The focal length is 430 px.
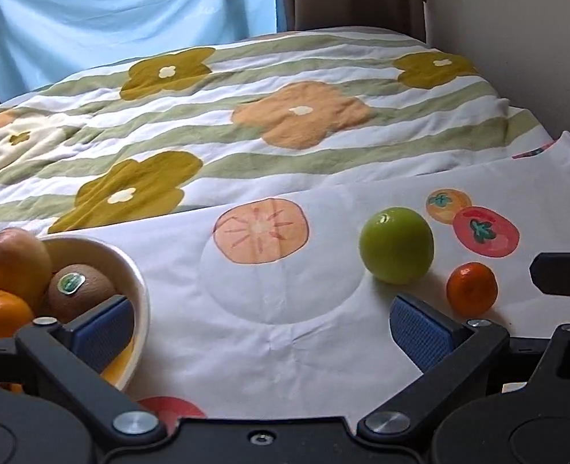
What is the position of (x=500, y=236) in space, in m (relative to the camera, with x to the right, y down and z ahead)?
(0.184, 0.006, 0.332)

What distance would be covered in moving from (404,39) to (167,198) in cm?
91.8

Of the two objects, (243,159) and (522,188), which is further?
(243,159)

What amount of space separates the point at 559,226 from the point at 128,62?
4.047 feet

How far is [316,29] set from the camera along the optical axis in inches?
51.36

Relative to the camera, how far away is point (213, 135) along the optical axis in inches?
32.78

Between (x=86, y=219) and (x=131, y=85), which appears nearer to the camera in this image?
(x=86, y=219)

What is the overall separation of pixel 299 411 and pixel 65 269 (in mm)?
194

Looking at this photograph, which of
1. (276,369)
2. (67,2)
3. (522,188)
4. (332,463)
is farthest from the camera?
(67,2)

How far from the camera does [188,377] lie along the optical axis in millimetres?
264

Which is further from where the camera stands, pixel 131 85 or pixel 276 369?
pixel 131 85

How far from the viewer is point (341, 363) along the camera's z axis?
0.869ft

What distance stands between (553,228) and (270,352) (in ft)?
0.880

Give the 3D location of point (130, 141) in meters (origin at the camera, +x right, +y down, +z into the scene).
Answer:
(-0.331, -0.191, 0.860)

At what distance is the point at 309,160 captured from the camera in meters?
0.753

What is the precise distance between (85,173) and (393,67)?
0.791 metres

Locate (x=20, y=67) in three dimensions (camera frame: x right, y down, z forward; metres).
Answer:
(-1.015, -0.620, 1.326)

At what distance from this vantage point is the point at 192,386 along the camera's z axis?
0.259m

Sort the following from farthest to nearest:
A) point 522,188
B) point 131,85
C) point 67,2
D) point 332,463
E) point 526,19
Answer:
1. point 67,2
2. point 131,85
3. point 526,19
4. point 522,188
5. point 332,463

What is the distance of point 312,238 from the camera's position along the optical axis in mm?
352

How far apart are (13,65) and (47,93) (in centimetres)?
45.6

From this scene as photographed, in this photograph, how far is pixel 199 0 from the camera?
4.492 ft

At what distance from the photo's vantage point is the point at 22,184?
2.614 ft
